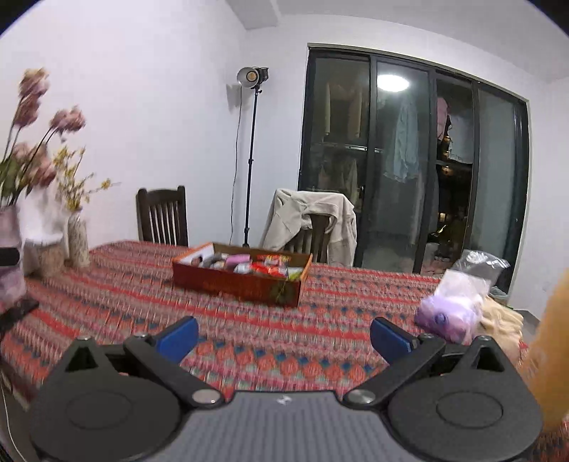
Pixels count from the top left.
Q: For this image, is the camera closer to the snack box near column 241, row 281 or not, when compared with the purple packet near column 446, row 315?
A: No
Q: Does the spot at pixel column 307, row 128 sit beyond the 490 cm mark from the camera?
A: No
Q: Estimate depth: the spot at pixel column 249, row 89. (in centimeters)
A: About 184.2 cm
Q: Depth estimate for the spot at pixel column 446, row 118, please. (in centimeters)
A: About 220.6 cm
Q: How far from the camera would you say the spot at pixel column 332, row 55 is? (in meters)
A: About 1.829 m
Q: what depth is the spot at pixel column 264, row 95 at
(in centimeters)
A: About 190.7 cm
